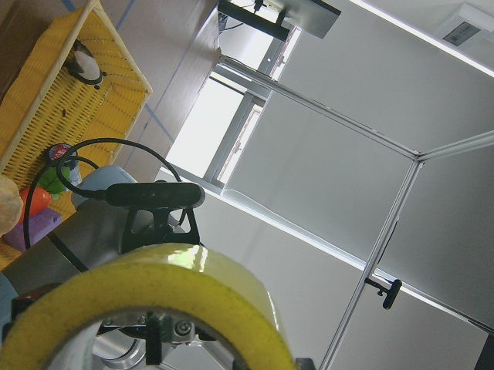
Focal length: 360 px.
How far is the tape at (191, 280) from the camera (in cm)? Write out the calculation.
Real span ≈ 8.1 cm
Opposite edges: (30, 306), (273, 306)
Apparent span = 273 - 30 = 243 px
Distance = focal length * real span / apparent span = 360 * 8.1 / 243 = 12.0 cm
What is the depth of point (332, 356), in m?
1.274
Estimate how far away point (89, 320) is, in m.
0.114
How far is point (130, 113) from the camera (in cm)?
69.3
